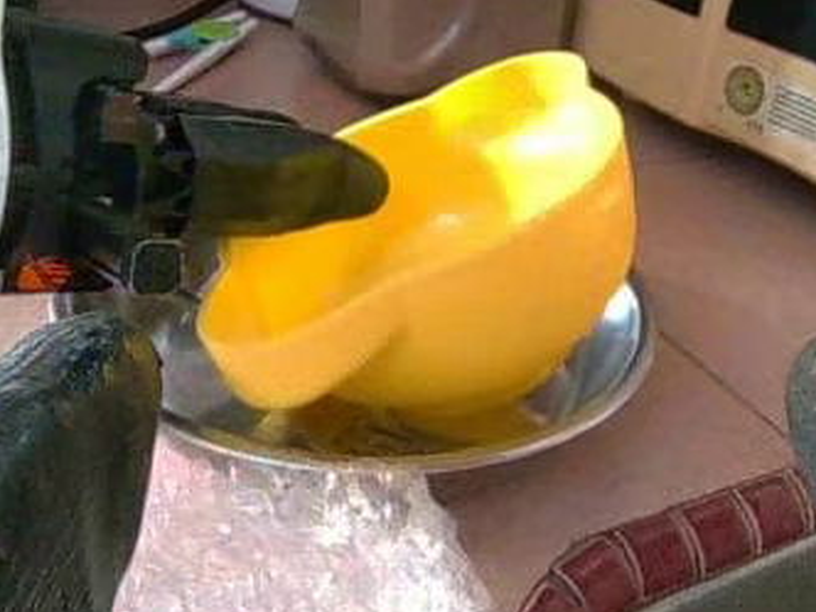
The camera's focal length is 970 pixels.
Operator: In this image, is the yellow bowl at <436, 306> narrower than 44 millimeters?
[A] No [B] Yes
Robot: A
